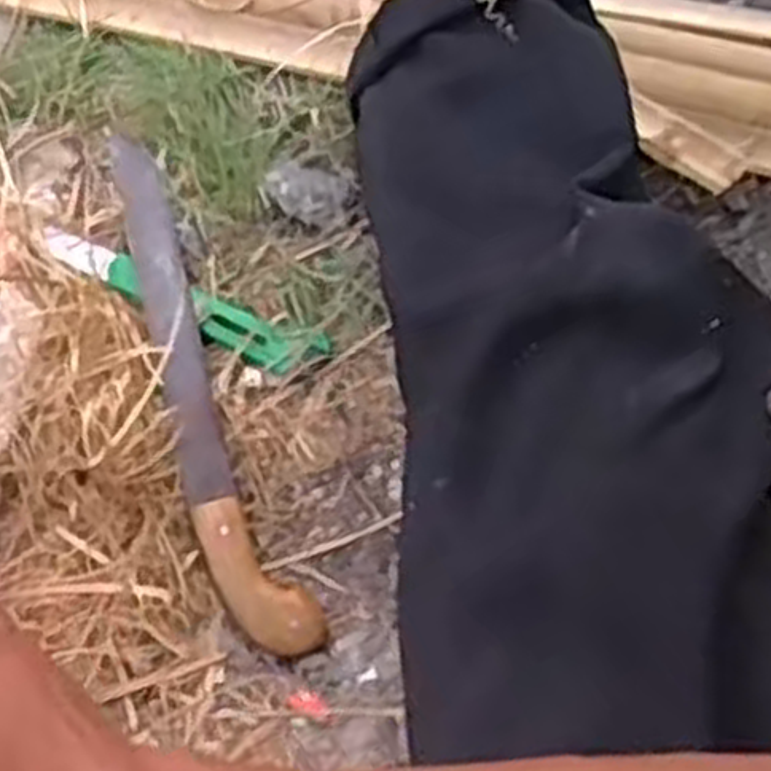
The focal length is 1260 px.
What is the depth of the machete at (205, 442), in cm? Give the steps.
Edges: (109, 142), (297, 659)
Physical size ≈ 31.9 cm
Size in the image = sqrt((297 - 109)^2 + (659 - 142)^2) = 550 px
Depth = focal length * physical size / size in the image = 1260 * 31.9 / 550 = 73.1 cm
